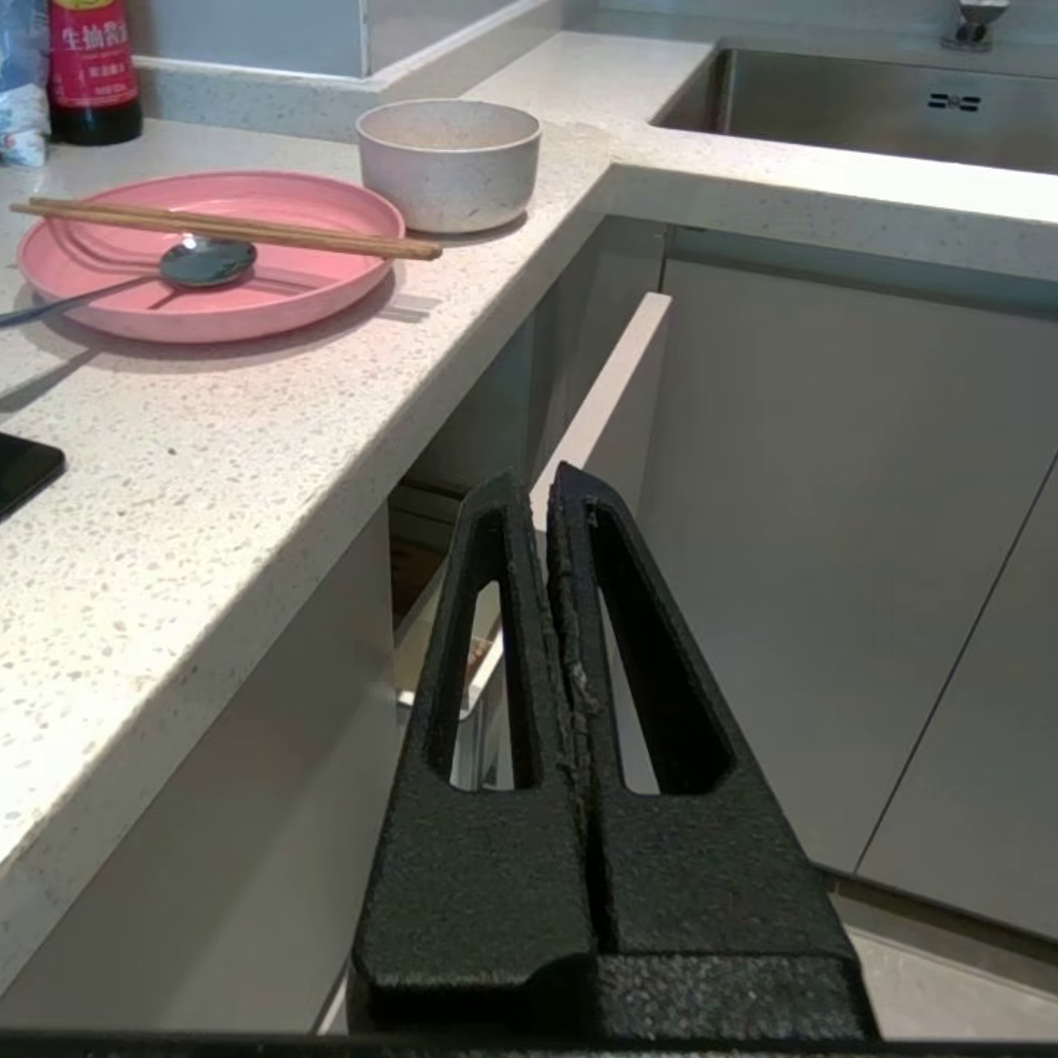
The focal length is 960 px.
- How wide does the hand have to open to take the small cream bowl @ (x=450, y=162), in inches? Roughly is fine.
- 4 in
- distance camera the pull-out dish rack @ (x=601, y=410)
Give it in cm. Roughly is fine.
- 58 cm
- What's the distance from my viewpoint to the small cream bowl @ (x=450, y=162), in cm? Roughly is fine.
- 55 cm
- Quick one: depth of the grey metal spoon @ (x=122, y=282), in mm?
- 492 mm
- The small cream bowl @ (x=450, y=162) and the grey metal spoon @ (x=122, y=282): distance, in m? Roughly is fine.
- 0.20 m
